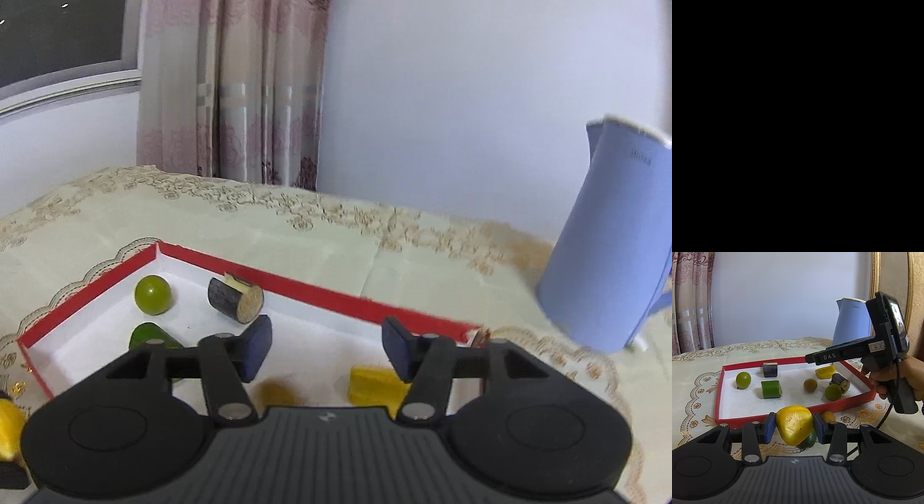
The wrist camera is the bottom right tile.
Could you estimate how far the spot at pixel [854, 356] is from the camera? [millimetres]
Approx. 191 mm
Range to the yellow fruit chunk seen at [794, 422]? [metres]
Approx. 0.133 m
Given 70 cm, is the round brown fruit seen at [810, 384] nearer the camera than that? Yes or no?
Yes
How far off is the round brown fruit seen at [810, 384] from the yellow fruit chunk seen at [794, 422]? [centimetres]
Approx. 18.7 cm
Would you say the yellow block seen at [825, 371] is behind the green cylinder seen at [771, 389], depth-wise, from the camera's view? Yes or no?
Yes
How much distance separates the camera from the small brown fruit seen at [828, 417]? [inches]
Approx. 8.7 in
